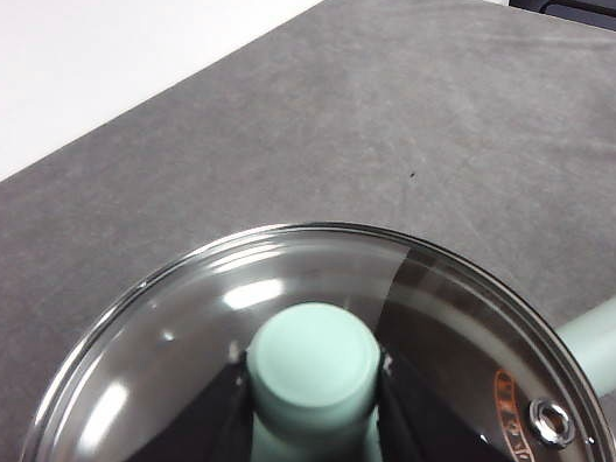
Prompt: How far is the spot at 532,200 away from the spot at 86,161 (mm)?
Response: Around 386 mm, point to point.

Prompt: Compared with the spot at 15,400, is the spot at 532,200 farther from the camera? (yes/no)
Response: Yes

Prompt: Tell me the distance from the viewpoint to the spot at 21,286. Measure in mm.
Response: It's about 380 mm away.

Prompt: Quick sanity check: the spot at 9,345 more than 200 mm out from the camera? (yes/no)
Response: Yes

